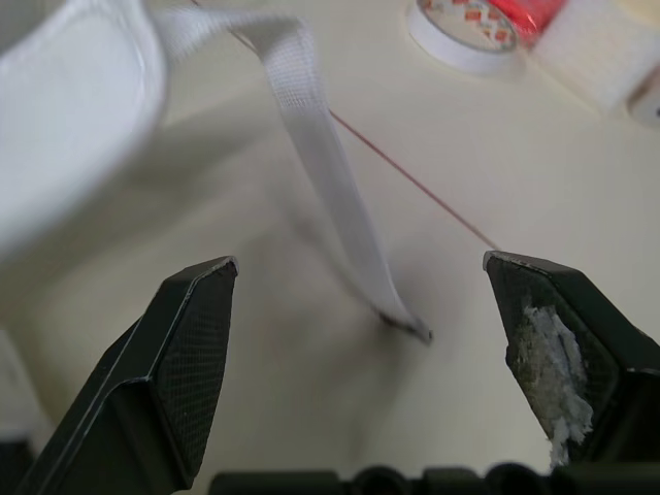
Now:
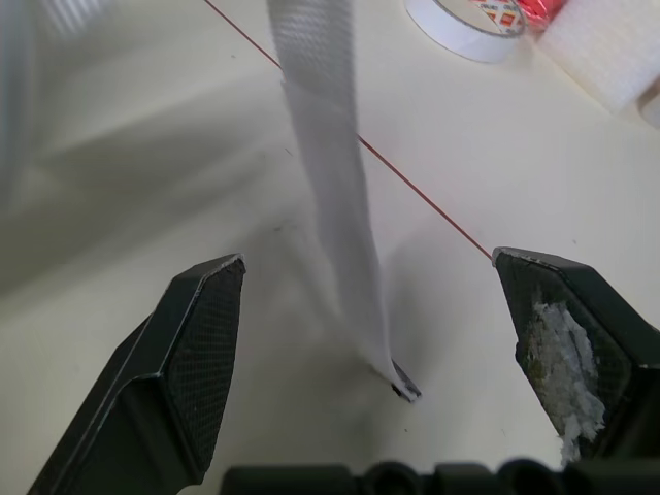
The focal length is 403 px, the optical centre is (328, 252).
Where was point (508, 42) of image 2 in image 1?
[502, 57]
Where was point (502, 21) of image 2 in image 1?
[497, 37]
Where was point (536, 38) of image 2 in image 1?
[528, 51]
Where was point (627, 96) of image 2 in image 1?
[615, 99]
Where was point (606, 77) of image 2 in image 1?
[594, 83]
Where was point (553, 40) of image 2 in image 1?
[544, 52]
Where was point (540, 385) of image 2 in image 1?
on the gripper
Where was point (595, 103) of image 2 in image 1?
[587, 107]
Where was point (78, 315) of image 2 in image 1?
hidden
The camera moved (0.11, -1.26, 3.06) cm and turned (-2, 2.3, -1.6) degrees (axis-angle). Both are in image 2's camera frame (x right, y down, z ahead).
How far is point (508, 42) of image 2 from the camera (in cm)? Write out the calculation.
In image 1: (502, 57)
Lens distortion: small
Corrected for the turn = (502, 57) rotated by (2, -2.3, 1.6) degrees = (491, 48)
Disparity in x = 491 − 508 = -17 px
Pixels from centre = 491 − 328 = 163 px
Depth = (focal length × move right − pixels from centre × move ahead) ÷ disparity = (403 × 0.11 − 163 × 3.06) ÷ (-17) = (44.33 − 498.78) ÷ (-17) = -454.45 ÷ (-17) = 26.7 cm
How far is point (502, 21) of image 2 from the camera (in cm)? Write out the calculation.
In image 1: (497, 37)
Lens distortion: too large to triangulate
Depth by eye ≈ 28.9 cm
